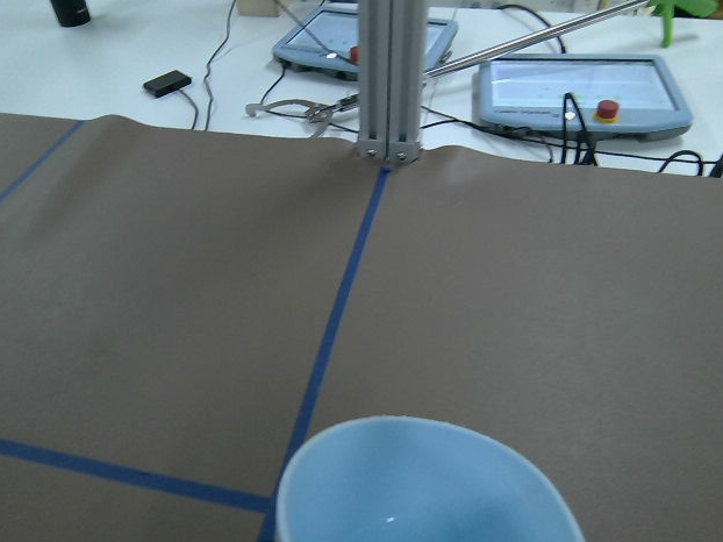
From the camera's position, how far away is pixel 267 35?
1079 millimetres

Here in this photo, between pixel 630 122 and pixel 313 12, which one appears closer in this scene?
pixel 630 122

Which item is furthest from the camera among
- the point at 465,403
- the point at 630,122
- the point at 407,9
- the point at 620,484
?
the point at 630,122

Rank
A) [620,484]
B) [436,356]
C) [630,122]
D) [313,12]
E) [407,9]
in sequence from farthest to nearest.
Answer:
[313,12] → [630,122] → [407,9] → [436,356] → [620,484]

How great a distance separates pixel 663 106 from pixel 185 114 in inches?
29.19

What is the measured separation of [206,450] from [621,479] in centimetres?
27.2

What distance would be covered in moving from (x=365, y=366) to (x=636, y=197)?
33.5 cm

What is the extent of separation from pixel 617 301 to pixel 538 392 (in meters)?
0.119

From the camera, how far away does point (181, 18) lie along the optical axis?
1158mm

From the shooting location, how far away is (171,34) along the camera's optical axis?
1102mm

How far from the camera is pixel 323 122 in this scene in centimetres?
84.3

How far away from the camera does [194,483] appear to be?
349 millimetres

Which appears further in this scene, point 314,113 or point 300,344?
point 314,113

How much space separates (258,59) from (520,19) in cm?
53.3

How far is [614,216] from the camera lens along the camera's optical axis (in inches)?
20.34

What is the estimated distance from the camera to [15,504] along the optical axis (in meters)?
0.343

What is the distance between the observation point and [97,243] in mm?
515

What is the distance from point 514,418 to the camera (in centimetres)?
37.4

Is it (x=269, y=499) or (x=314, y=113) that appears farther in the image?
(x=314, y=113)

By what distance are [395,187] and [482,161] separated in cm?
10.6

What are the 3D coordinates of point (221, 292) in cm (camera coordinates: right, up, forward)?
(-12.1, -1.9, 46.5)

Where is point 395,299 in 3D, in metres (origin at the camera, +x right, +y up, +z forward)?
(0.029, -0.024, 0.453)

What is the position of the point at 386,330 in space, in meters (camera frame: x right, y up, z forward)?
(0.020, -0.048, 0.430)
